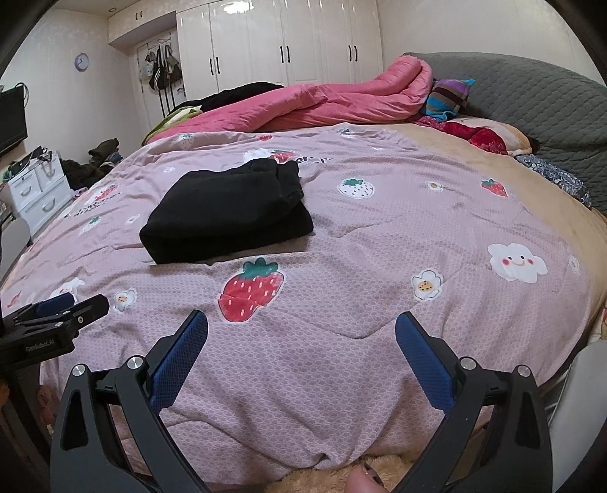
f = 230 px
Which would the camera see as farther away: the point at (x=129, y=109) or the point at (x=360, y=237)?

The point at (x=129, y=109)

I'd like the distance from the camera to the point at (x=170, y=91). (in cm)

230.8 cm

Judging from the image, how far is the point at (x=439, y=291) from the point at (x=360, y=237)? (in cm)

10.3 cm

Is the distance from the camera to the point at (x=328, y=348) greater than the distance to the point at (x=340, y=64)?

No

